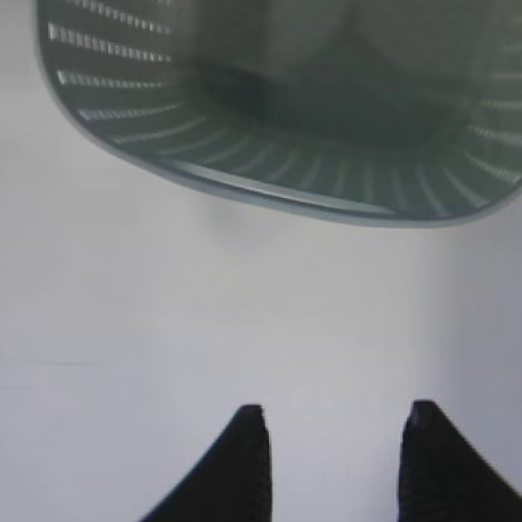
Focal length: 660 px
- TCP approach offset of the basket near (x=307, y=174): 0.125 metres
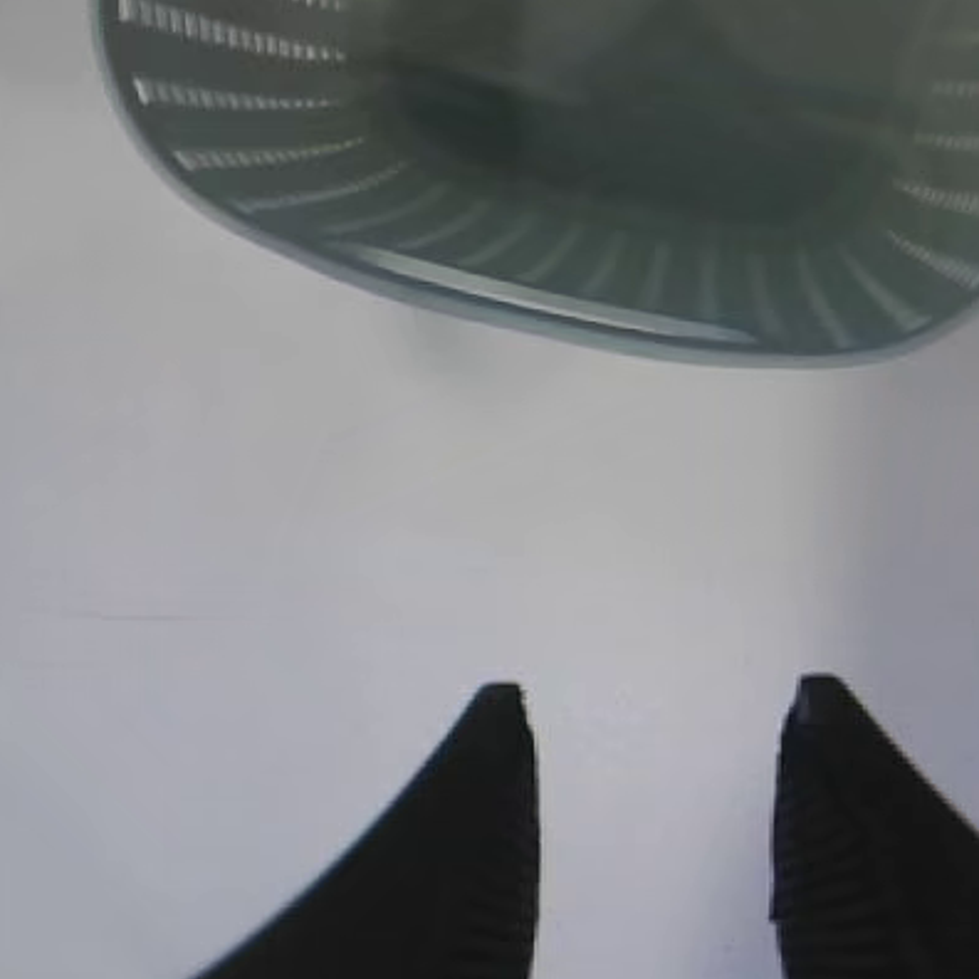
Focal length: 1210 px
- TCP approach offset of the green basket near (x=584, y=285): 0.110 metres
